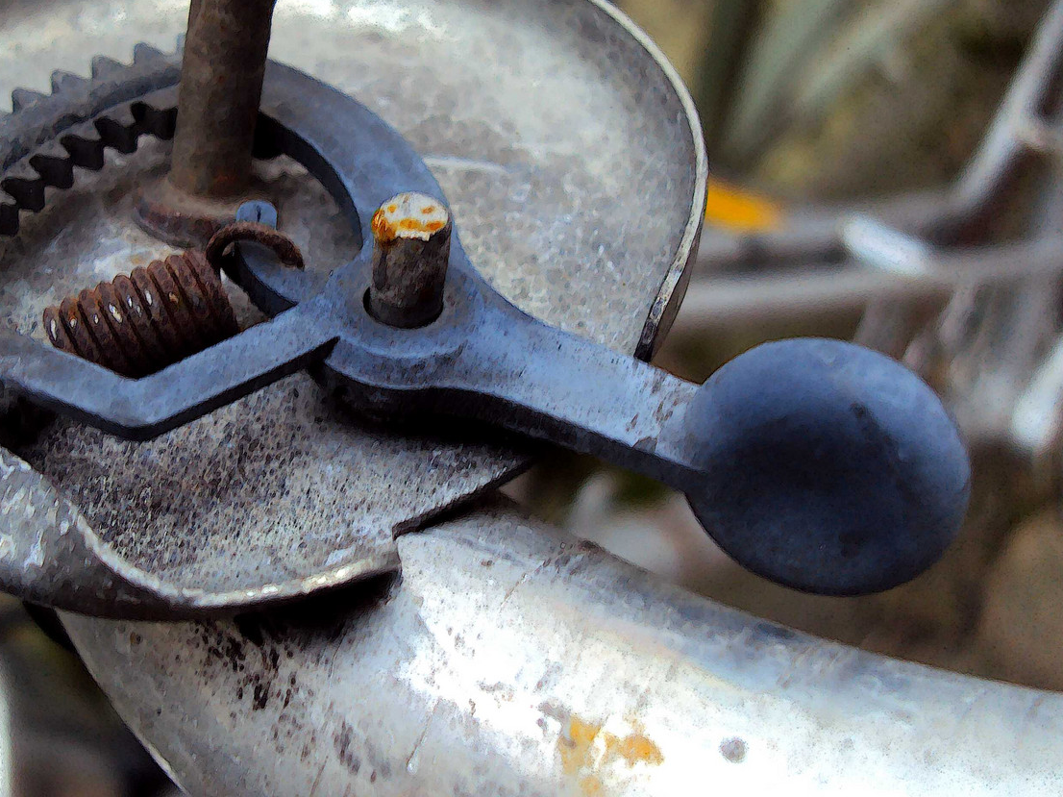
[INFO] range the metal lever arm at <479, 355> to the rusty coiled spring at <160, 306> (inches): 0.7
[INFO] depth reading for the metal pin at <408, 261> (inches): 3.5
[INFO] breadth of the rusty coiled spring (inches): 0.2
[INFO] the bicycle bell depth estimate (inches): 3.8
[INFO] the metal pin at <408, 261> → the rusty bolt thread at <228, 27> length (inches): 0.8
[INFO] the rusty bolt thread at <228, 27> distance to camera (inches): 3.8
